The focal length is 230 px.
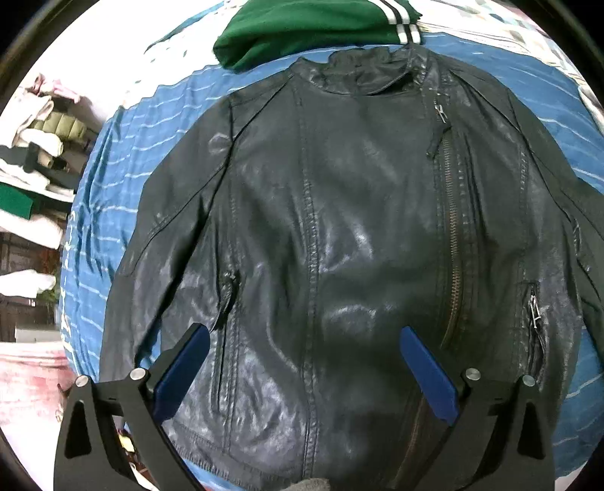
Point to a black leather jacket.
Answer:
(339,226)

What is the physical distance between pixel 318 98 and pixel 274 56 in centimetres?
19.0

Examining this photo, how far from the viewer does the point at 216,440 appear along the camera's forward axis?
18.1cm

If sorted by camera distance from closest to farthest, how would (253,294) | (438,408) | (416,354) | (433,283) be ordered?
1. (438,408)
2. (416,354)
3. (433,283)
4. (253,294)

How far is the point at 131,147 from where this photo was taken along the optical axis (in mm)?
374

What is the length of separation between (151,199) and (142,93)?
1.559 feet

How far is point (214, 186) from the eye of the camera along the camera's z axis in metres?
0.231

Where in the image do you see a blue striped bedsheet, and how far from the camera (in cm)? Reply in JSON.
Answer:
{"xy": [125, 159], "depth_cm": 37.1}

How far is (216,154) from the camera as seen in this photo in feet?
0.771

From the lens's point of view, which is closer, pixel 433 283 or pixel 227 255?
pixel 433 283

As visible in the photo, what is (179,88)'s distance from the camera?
0.368 m

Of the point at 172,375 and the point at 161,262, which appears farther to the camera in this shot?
the point at 161,262

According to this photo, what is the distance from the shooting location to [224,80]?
1.043 ft

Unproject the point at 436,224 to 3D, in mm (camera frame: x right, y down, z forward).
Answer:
(98, -23, 151)

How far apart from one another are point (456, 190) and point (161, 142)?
452 mm

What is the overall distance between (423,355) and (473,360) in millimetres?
94

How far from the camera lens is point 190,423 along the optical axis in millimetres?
195

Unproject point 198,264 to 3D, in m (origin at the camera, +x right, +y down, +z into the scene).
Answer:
(-0.107, 0.009, 0.221)

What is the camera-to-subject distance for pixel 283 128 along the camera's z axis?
0.216 meters
